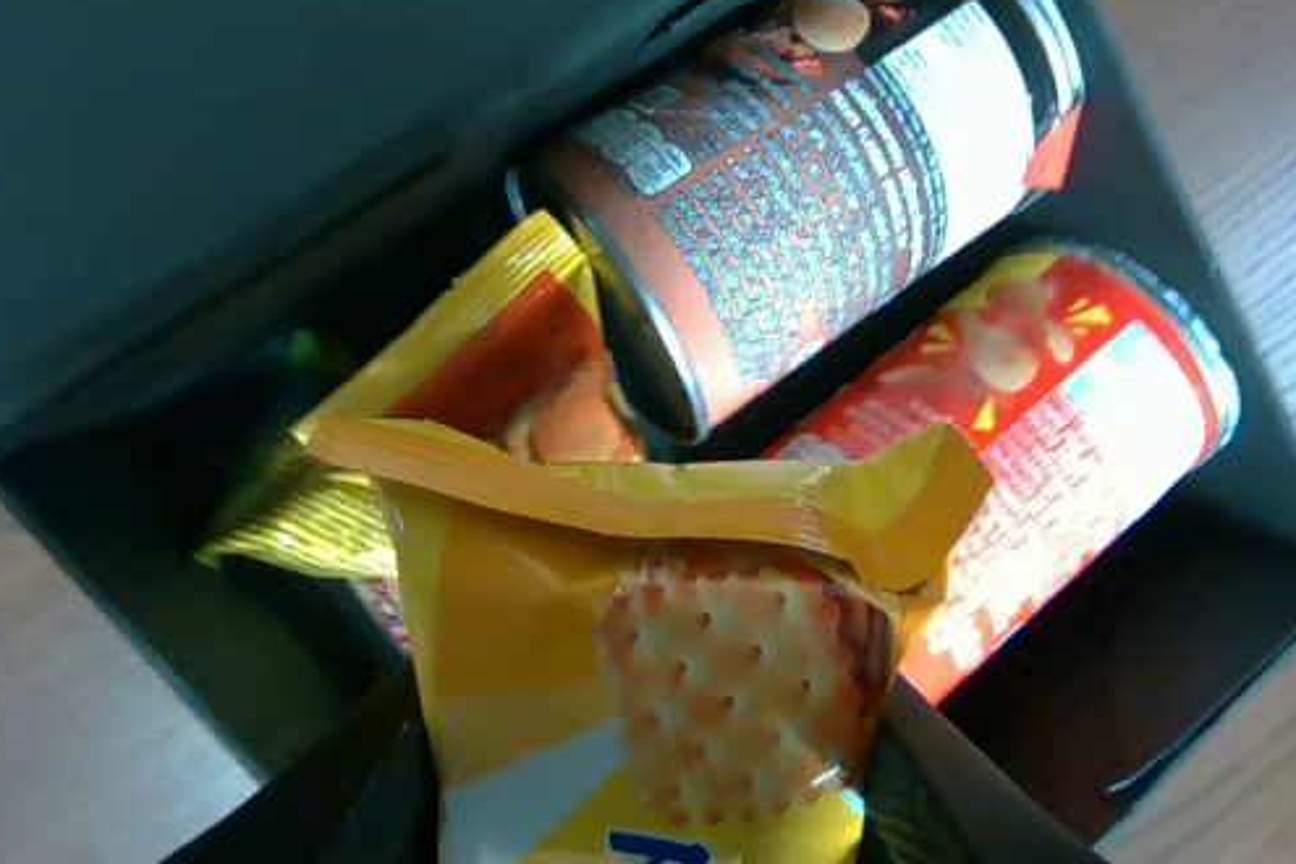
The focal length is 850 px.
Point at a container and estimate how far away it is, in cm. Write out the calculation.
Location: (794, 171)
Edges: (721, 34), (904, 286)
Apparent size = sqrt((904 - 721)^2 + (286 - 34)^2) = 311 px
Real size ≈ 6.0 cm
Depth = focal length * real size / apparent size = 850 * 6.0 / 311 = 16.4 cm
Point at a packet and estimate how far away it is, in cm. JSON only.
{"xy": [666, 611], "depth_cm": 7.2}
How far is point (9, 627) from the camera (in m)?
0.18
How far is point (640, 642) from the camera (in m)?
0.07
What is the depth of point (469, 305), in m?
0.16
